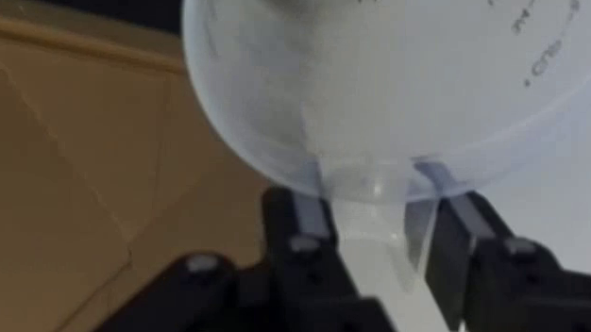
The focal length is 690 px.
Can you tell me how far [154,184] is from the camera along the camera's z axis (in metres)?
1.15

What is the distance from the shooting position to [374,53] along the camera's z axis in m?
0.18

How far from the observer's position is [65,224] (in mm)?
1072

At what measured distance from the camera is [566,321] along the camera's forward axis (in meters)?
0.10

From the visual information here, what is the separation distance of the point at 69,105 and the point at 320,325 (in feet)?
3.45

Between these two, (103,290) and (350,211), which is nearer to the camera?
(350,211)

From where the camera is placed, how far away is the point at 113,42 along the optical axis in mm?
1064

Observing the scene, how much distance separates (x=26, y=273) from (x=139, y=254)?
18.0 cm

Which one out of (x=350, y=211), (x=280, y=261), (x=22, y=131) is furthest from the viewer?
(x=22, y=131)

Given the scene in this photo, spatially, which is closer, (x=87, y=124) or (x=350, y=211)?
(x=350, y=211)

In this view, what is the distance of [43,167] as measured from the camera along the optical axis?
105.8 cm

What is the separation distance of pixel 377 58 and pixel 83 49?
3.185 feet

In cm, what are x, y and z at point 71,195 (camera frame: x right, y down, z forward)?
(-35.6, 4.7, 107.8)

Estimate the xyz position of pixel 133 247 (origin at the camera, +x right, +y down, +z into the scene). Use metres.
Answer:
(-0.267, 0.134, 1.128)

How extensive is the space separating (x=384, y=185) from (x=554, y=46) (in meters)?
0.05

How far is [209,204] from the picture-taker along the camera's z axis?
3.947ft

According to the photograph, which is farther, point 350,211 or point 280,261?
point 350,211

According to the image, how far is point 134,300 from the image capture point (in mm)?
111

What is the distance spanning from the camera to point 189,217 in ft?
3.88

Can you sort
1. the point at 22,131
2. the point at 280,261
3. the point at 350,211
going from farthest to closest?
the point at 22,131 → the point at 350,211 → the point at 280,261

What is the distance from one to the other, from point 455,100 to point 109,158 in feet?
3.28

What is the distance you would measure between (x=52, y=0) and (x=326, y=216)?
986mm

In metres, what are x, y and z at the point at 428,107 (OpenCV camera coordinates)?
(0.033, -0.015, 0.175)
